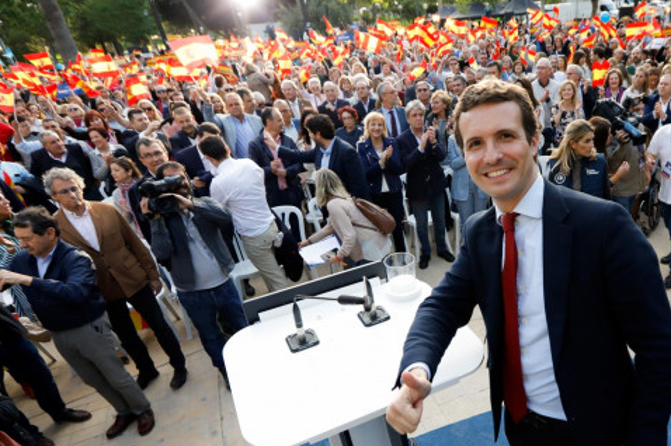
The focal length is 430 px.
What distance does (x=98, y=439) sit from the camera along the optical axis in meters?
3.89

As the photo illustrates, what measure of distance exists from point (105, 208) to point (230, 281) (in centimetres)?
118

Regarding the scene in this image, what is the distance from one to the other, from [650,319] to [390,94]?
5.19m

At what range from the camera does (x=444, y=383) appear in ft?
5.32

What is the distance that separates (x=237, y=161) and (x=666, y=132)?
418 cm

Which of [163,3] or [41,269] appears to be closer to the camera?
[41,269]

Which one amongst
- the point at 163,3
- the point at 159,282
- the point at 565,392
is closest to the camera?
the point at 565,392

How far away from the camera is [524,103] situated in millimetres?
1326

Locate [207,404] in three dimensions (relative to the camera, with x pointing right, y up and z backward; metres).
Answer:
(-1.13, -1.63, -3.97)

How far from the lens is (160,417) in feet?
13.0

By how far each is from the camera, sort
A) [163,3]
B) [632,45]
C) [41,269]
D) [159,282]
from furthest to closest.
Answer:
[163,3] > [632,45] > [159,282] > [41,269]

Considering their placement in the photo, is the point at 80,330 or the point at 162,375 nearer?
the point at 80,330

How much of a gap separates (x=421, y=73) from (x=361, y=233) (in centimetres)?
623

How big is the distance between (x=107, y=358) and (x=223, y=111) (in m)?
5.28

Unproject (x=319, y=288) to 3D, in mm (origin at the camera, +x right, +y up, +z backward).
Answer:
(-77, -346, -2302)

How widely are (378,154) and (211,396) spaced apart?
297 centimetres

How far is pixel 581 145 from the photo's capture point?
141 inches

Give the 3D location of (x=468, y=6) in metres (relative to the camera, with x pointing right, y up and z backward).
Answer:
(10.66, 17.31, -33.43)

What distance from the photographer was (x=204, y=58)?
962 centimetres

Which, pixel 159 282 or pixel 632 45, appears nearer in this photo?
pixel 159 282

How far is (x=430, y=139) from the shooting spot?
456 centimetres

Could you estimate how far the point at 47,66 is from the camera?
1369 centimetres

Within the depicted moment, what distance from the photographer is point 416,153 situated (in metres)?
4.69
